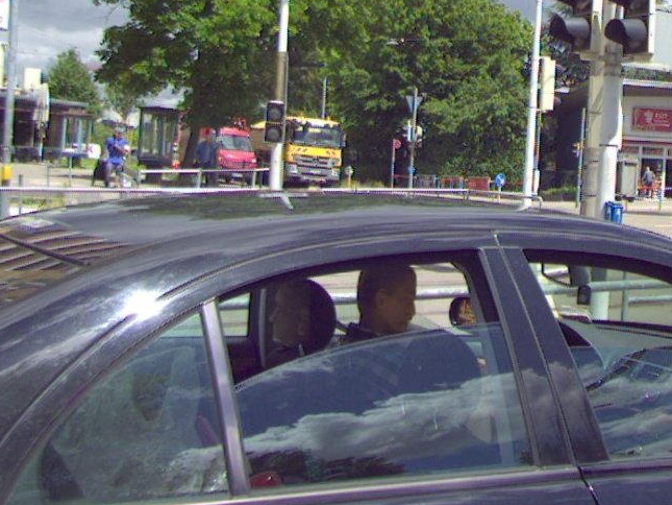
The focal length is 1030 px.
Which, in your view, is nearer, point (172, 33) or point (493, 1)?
point (172, 33)

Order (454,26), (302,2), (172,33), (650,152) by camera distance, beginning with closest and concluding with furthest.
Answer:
(172,33), (302,2), (650,152), (454,26)

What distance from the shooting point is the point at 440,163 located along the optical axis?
196 ft

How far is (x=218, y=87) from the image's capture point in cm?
3137

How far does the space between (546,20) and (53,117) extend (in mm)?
50106

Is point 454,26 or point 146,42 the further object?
point 454,26

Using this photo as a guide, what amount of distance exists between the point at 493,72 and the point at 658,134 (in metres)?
10.1

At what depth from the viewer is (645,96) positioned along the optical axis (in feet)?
188

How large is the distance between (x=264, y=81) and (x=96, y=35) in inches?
780

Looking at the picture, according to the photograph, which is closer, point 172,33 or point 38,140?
point 172,33

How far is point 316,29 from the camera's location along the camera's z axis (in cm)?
3121

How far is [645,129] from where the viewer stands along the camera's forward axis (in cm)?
5724

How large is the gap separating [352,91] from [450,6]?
361 inches

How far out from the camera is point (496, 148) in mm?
58723

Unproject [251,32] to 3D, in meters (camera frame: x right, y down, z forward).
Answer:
(-2.59, -6.64, 32.21)

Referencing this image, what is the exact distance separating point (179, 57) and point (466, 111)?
31256 mm

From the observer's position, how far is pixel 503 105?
2291 inches

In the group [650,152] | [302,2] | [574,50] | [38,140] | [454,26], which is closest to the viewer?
[574,50]

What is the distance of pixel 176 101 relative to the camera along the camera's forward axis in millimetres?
31442

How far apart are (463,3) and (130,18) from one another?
3417 cm

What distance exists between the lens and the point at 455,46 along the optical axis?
62249mm

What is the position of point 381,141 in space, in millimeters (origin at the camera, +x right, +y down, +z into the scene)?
(3209, -7128, 68253)

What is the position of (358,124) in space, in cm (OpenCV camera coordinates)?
(160, -802, 6650)
